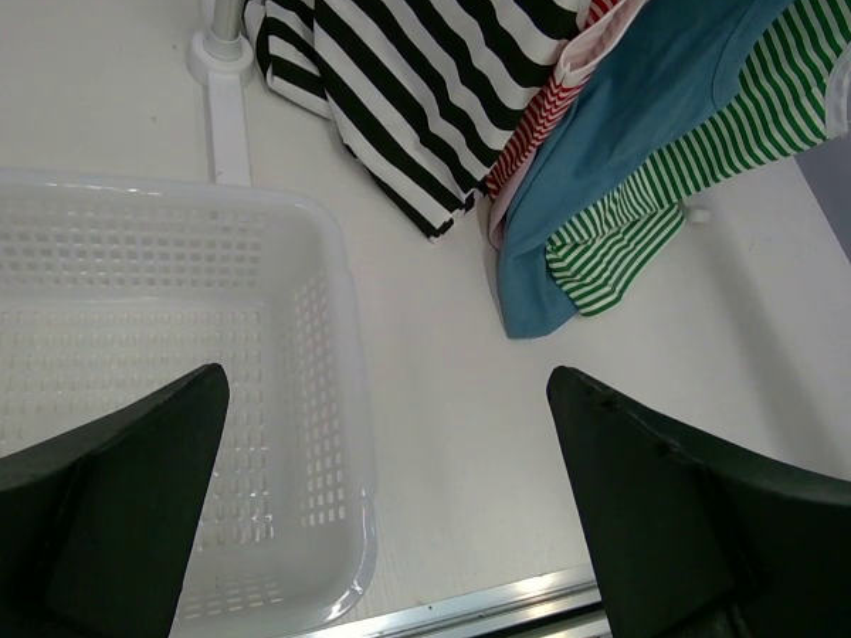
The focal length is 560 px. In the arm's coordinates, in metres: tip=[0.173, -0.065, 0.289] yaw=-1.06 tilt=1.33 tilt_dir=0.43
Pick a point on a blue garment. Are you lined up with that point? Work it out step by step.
Blue garment: at (670, 74)
Where the gripper would land if it went straight down: (272, 496)
Gap right in the picture ≈ 0.274 m
Gap up in the picture ≈ 0.328 m
Picture right, in the arm's axes = (cos(yaw), sin(yaw)) = (cos(-1.06), sin(-1.06)) = (0.489, -0.872)
Picture up, in the arm's axes = (-sin(yaw), cos(yaw)) = (0.872, 0.489)
Move = gap right × picture right + gap up × picture up = 0.274 × (0.489, -0.872) + 0.328 × (0.872, 0.489) = (0.420, -0.079) m
New position = tip + move = (0.173, -0.065) + (0.420, -0.079) = (0.593, -0.144) m
Distance to move = √(0.420² + (-0.079)²) = 0.427 m
Lined up (within 0.02 m)? 0.427 ≥ 0.02, so no
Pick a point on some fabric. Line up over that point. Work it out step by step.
Fabric: at (427, 56)
Where the gripper would land if it went straight down: (272, 496)
Gap right in the picture ≈ 0.083 m
Gap up in the picture ≈ 0.352 m
Picture right, in the arm's axes = (cos(yaw), sin(yaw)) = (cos(-1.06), sin(-1.06)) = (0.489, -0.872)
Picture up, in the arm's axes = (-sin(yaw), cos(yaw)) = (0.872, 0.489)
Move = gap right × picture right + gap up × picture up = 0.083 × (0.489, -0.872) + 0.352 × (0.872, 0.489) = (0.348, 0.100) m
New position = tip + move = (0.173, -0.065) + (0.348, 0.100) = (0.521, 0.035) m
Distance to move = √(0.348² + 0.100²) = 0.362 m
Lined up before the move (within 0.02 m)? 0.362 ≥ 0.02, so no
